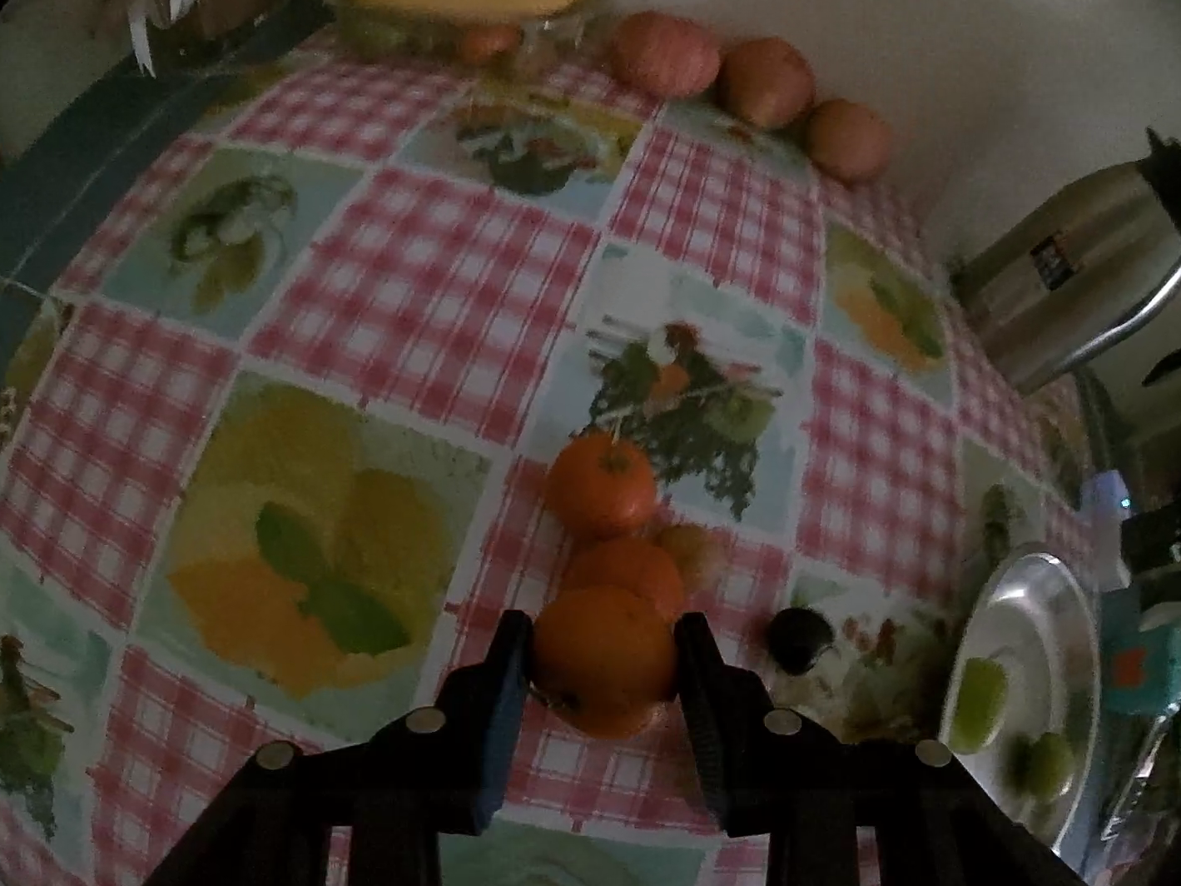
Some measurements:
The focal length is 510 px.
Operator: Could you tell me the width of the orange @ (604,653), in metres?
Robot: It's about 0.031 metres across.
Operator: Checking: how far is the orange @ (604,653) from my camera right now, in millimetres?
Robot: That's 102 millimetres.
